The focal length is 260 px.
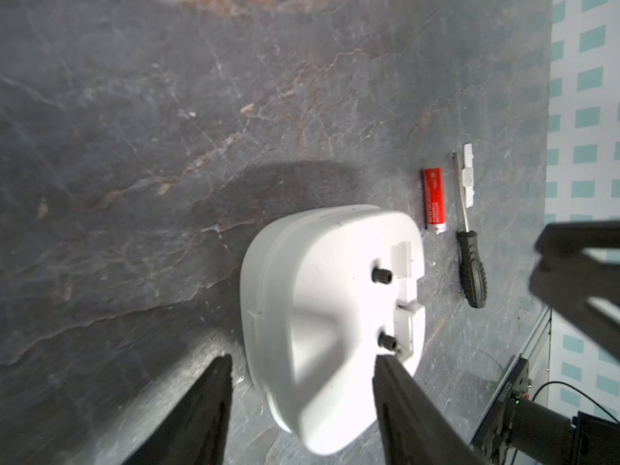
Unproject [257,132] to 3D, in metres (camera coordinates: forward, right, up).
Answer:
(0.115, -0.024, 0.042)

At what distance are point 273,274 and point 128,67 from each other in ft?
0.269

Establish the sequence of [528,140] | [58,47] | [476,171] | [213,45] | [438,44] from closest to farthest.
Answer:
[58,47], [213,45], [438,44], [476,171], [528,140]

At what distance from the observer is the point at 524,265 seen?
425 millimetres

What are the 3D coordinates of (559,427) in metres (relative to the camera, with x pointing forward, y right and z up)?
(0.338, 0.305, -0.224)

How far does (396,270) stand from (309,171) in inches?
2.49

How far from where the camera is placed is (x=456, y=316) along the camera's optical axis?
26.9cm

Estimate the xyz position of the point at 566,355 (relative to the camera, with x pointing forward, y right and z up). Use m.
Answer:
(0.575, 0.536, -0.241)

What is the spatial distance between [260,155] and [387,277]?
0.074 m

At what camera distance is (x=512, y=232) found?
0.375 meters

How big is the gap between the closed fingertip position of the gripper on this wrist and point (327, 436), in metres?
0.028

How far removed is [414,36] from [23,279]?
9.61 inches

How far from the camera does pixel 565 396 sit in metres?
0.583

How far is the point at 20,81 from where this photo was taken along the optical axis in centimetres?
6.8

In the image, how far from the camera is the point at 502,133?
1.046ft

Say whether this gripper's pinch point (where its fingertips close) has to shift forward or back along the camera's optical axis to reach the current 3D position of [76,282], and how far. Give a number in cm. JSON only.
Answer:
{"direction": "back", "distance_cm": 1.7}

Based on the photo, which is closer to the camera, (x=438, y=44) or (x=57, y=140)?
(x=57, y=140)

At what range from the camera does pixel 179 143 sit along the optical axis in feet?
0.310

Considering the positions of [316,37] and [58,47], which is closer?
[58,47]

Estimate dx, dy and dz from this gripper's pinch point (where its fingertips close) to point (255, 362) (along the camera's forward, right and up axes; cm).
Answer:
(1.2, -1.9, -0.2)

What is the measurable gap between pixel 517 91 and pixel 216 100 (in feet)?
1.344

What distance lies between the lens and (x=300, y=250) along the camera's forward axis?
0.300ft

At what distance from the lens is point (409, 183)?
7.77 inches

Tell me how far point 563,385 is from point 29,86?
0.871m

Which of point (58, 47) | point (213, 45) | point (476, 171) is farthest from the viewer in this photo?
point (476, 171)

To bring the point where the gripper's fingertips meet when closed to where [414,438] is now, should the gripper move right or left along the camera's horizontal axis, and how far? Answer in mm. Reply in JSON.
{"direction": "right", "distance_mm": 30}

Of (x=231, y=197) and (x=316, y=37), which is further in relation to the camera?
(x=316, y=37)
